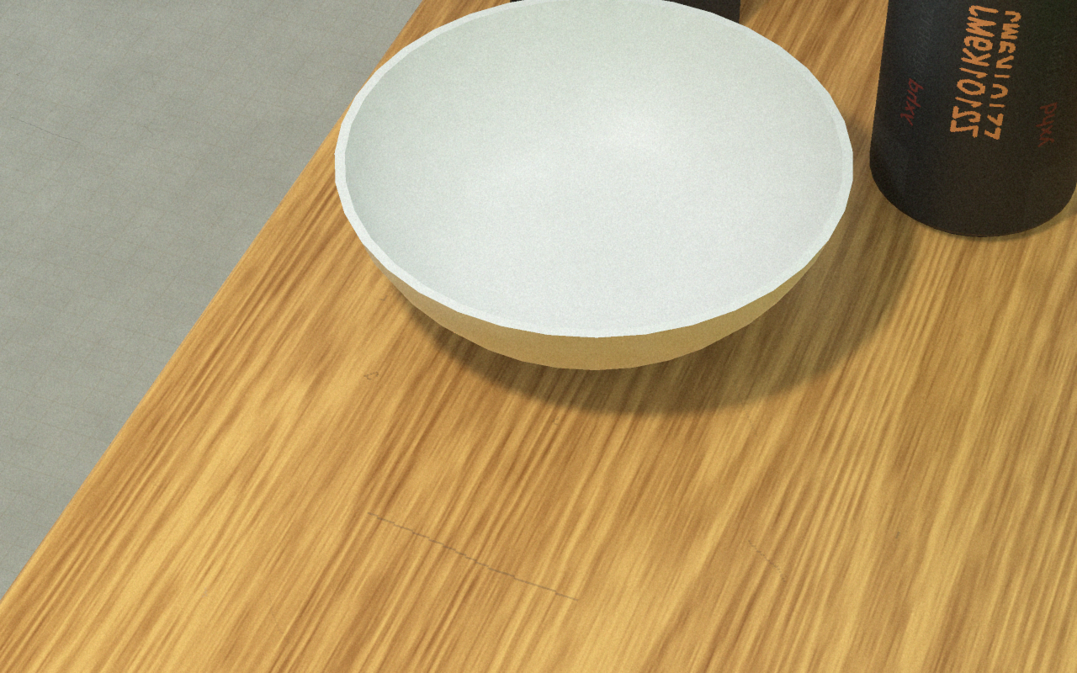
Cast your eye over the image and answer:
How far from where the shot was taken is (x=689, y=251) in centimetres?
69.9

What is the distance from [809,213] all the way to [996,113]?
6.2 centimetres

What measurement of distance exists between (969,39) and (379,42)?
115.3 cm

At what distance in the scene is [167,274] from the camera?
5.209 ft

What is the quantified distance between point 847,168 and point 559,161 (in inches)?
4.19

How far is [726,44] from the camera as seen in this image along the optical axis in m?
0.71

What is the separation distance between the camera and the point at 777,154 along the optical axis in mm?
698

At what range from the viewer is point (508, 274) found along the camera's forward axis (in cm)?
69.3

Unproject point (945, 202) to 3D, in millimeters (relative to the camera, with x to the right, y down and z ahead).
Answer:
(125, -41, 696)

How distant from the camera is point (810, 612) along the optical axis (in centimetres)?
60.7

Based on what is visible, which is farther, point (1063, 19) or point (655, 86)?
point (655, 86)

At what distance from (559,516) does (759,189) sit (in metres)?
0.13

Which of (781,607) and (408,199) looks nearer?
(781,607)

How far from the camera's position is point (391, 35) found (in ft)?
5.82

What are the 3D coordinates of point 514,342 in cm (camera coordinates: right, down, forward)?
(-0.7, 0.2, 62.3)

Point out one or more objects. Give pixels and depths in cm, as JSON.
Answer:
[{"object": "bowl", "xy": [593, 177], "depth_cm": 72.2}]

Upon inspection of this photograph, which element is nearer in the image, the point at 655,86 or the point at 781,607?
the point at 781,607

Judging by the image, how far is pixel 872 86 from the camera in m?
0.76
